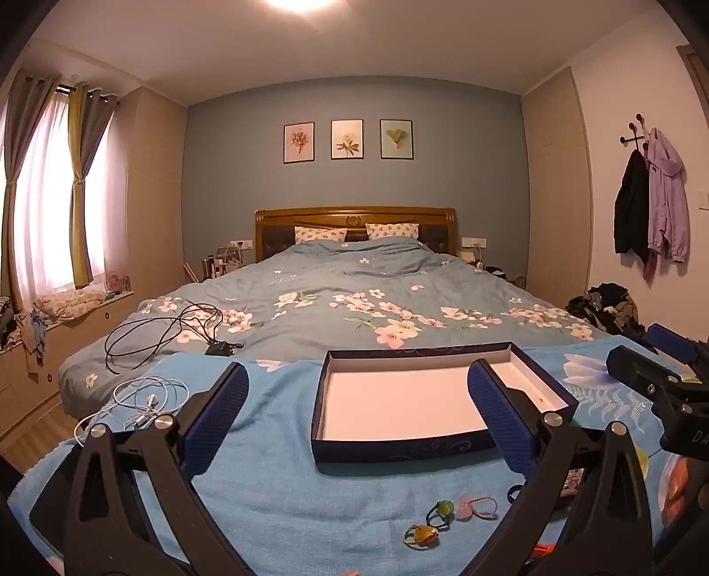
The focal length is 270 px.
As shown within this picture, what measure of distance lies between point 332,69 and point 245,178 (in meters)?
1.363

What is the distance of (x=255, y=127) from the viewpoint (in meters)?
2.240

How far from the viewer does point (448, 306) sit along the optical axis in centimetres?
101.1

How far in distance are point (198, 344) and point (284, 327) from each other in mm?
271

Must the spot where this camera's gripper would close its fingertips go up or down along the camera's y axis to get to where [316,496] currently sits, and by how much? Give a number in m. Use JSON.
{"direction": "down", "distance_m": 0.142}

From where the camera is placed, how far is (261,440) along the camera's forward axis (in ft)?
0.785

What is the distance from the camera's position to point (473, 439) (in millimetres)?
214

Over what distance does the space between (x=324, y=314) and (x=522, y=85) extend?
9.525ft

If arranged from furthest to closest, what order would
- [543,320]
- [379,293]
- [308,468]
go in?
[379,293], [543,320], [308,468]

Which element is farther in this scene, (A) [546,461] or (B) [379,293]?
(B) [379,293]

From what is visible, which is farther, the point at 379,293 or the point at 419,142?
the point at 419,142

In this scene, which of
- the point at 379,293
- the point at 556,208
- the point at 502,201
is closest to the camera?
the point at 379,293

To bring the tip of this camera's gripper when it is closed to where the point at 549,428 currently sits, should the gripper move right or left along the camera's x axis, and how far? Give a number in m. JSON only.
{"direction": "right", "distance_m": 0.053}

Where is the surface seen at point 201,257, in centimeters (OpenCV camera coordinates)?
(-164.9, -30.0, 254.7)

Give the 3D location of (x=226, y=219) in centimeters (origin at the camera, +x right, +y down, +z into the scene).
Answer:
(-130.9, -66.9, 245.2)

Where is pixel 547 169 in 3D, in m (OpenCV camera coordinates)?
(1.749, -1.070, 1.897)

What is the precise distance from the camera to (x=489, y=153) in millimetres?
2207

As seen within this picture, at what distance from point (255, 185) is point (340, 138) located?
921 millimetres

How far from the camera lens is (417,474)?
200 millimetres

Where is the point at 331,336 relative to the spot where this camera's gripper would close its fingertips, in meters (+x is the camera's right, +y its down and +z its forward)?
(-0.060, 0.082, 0.496)

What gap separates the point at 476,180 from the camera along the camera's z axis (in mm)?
2277

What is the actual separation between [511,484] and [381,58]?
271.4 cm

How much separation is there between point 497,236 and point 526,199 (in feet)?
1.752

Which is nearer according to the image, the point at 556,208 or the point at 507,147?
the point at 556,208

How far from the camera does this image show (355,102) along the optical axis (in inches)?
85.15

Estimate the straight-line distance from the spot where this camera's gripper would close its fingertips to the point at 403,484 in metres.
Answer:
0.157

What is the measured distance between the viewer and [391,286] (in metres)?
1.220
